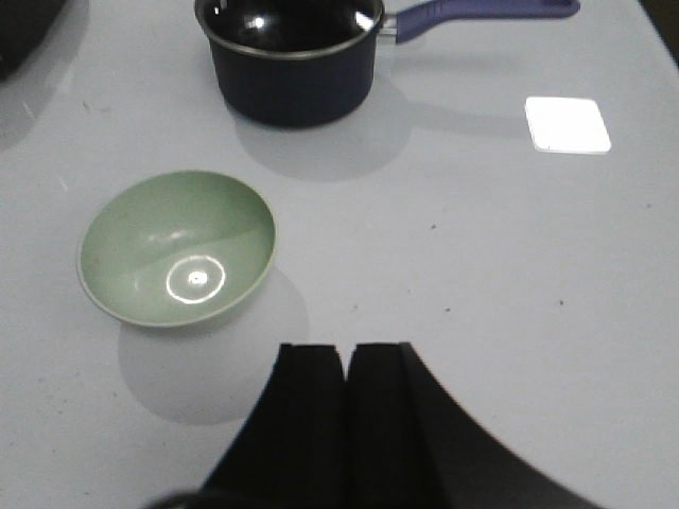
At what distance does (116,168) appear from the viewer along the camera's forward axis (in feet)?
1.58

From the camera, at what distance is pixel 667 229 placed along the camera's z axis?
45.6 cm

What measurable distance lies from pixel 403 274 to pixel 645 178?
0.26 m

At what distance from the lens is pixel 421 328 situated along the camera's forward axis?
0.39 m

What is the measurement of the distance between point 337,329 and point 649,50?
51.7 centimetres

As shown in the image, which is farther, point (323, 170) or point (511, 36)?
point (511, 36)

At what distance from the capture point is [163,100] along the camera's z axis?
53.7cm

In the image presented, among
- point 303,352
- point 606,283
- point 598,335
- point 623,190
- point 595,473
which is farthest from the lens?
point 623,190

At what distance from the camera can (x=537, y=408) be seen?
36.0cm

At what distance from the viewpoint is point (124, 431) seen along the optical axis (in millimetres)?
345

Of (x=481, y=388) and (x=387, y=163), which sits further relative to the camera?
(x=387, y=163)

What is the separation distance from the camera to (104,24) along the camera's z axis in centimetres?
61.1

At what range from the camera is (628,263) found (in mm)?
434

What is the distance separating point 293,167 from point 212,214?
0.10 meters

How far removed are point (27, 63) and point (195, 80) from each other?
0.18 metres

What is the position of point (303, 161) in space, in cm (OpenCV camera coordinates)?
(-3.0, -7.6, 49.4)

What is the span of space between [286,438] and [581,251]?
418mm

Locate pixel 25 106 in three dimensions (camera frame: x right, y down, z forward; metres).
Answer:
(-0.308, -0.135, 0.524)

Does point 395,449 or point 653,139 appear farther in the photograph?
point 653,139

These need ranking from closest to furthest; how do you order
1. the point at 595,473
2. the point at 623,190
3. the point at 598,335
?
the point at 595,473
the point at 598,335
the point at 623,190

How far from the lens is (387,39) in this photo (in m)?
0.51

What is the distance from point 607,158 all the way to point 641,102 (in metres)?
0.10

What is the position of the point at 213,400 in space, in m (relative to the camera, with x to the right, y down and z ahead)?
(-0.083, 0.108, 0.358)
